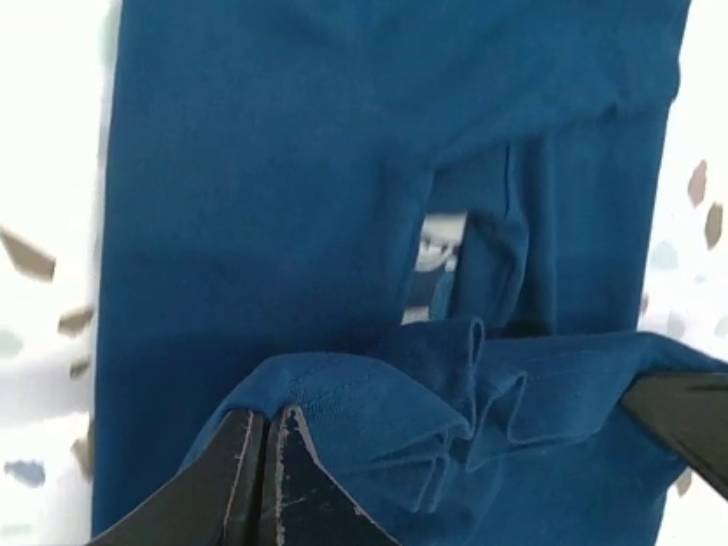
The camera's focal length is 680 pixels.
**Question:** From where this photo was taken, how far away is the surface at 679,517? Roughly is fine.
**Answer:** 336 millimetres

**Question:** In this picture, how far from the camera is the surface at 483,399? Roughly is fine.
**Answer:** 181 millimetres

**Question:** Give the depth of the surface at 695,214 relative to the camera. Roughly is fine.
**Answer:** 312 millimetres

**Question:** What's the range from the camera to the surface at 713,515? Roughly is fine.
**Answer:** 349 millimetres

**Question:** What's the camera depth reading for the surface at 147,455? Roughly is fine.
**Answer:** 194 millimetres

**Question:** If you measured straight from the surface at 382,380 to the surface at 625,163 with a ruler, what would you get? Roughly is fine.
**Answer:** 165 millimetres

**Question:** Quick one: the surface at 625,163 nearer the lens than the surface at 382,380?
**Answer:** No

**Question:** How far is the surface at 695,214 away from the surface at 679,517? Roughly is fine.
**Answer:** 146 millimetres

